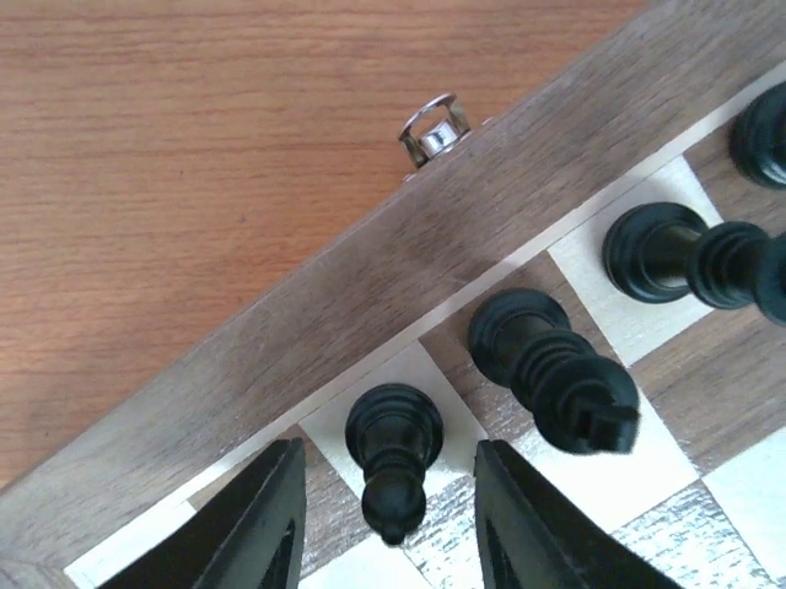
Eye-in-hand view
TCP lateral offset to the board at pixel <513, 209> = 2 cm to the right.
approach-axis distance from the gripper tips to the board at pixel <513, 209> = 2 cm.
